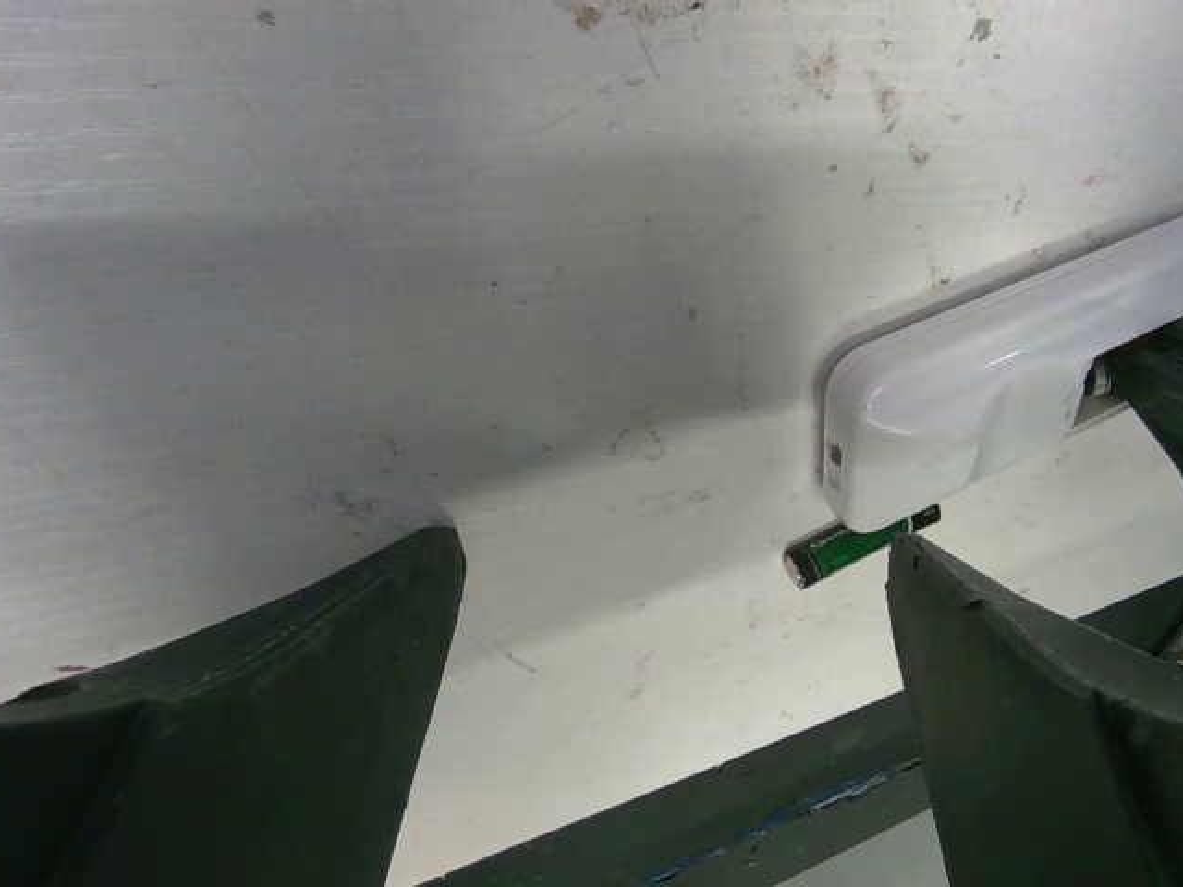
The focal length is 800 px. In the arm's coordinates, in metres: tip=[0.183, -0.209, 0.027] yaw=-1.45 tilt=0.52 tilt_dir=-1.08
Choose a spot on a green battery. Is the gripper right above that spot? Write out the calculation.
Green battery: pixel (838, 546)
Going straight down, the gripper lands at: (628, 478)
Error right in the image: about 0.053 m
Error up in the image: about -0.041 m
Image right, in the arm's axes = (cos(yaw), sin(yaw)) = (cos(-1.45), sin(-1.45)) = (0.121, -0.993)
Image up, in the arm's axes = (-sin(yaw), cos(yaw)) = (0.993, 0.121)
Move = error right * image right + error up * image up = 0.053 * (0.121, -0.993) + (-0.041) * (0.993, 0.121) = (-0.034, -0.058) m
Goal = tip + move = (0.183, -0.209) + (-0.034, -0.058) = (0.149, -0.267) m
Length of the move = sqrt((-0.034)^2 + (-0.058)^2) = 0.067 m
Lined up (within 0.02 m)? 0.067 >= 0.02, so no
